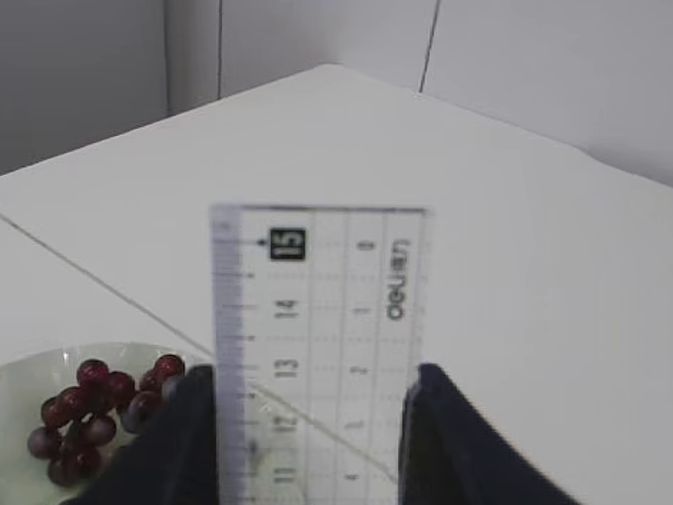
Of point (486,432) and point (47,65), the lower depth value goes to point (486,432).
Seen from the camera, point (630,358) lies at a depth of 21.7 inches.
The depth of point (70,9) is 42.4 inches.
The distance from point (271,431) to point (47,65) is 44.2 inches.
